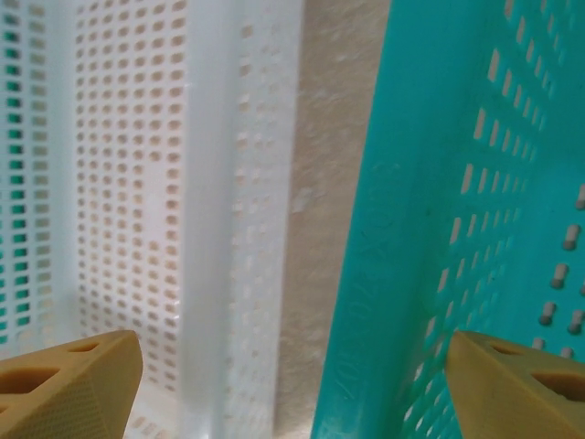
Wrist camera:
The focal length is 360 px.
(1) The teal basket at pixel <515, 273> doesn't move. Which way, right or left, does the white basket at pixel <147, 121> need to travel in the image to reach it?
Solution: right
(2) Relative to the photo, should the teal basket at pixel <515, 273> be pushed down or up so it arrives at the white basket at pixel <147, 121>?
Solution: up
